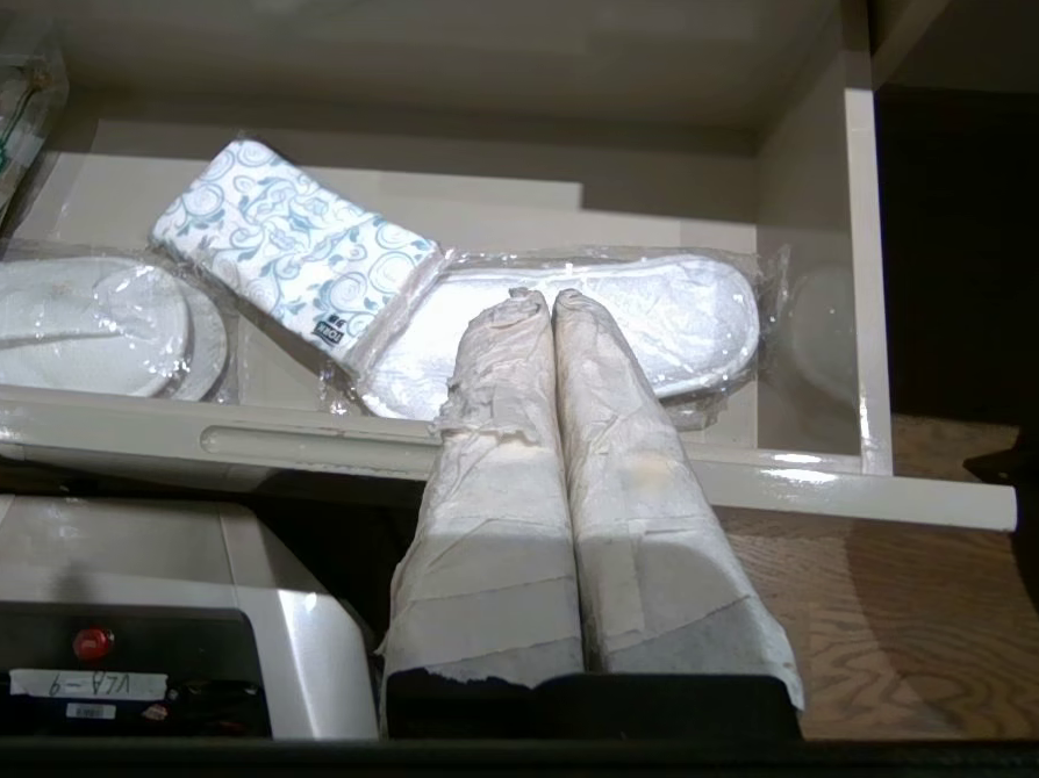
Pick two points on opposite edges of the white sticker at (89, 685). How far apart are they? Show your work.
True size ≈ 12.6 cm
Edge pixels: (10, 682), (165, 688)
Size in the image = √((165 - 10)² + (688 - 682)²) = 155 px
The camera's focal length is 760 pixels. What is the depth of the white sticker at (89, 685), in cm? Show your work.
Depth = focal length · true size / size in the image = 760 · 12.6 / 155 = 61.8 cm
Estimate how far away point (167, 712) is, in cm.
60.2
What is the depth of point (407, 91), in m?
0.551
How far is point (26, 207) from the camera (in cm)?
55.8
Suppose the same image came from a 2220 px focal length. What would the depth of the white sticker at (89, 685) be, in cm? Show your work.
Depth = focal length · true size / size in the image = 2220 · 12.6 / 155 = 180.5 cm
